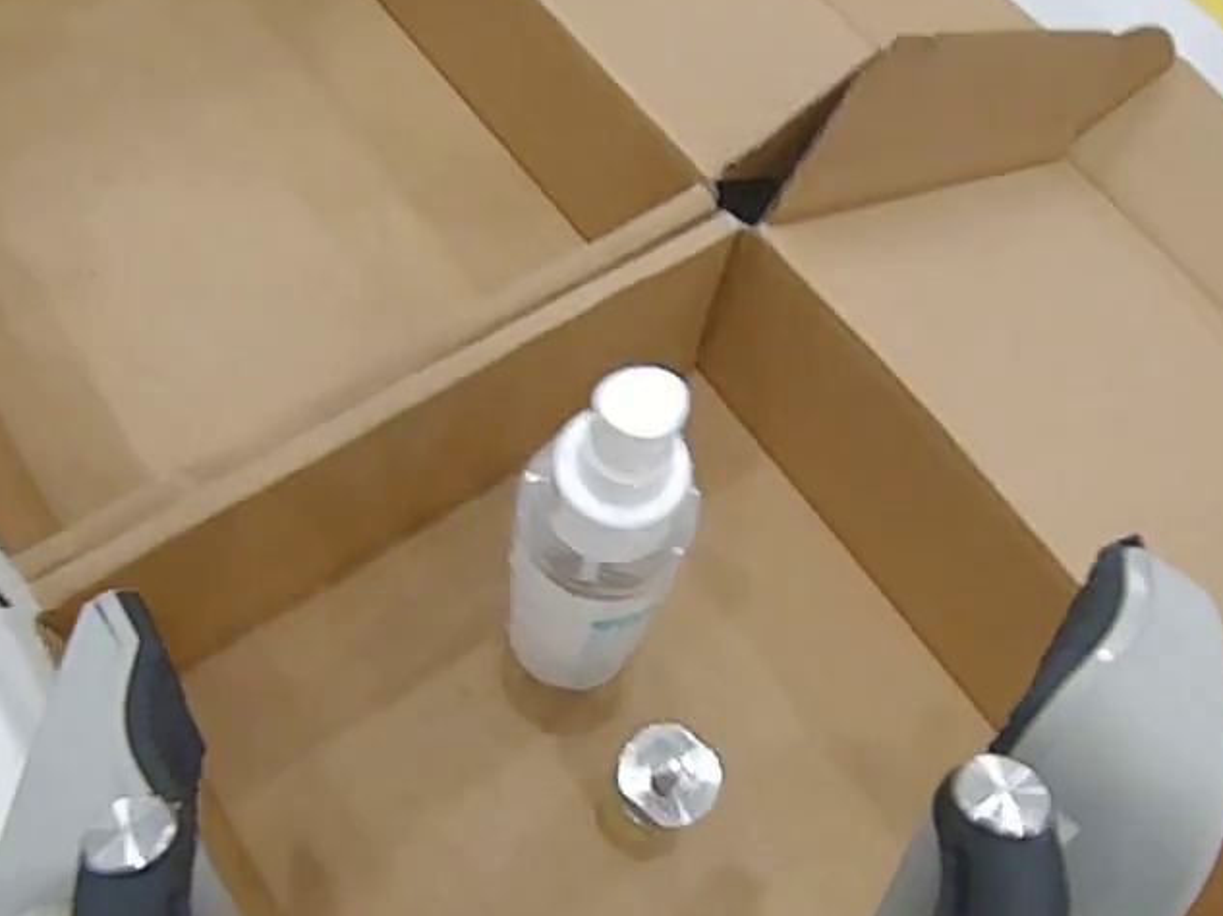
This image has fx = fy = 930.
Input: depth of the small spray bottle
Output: about 18.0 centimeters
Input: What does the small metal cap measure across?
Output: about 3.0 centimeters
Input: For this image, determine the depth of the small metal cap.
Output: about 25.2 centimeters
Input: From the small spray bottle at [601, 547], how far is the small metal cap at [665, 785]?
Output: about 9.8 centimeters
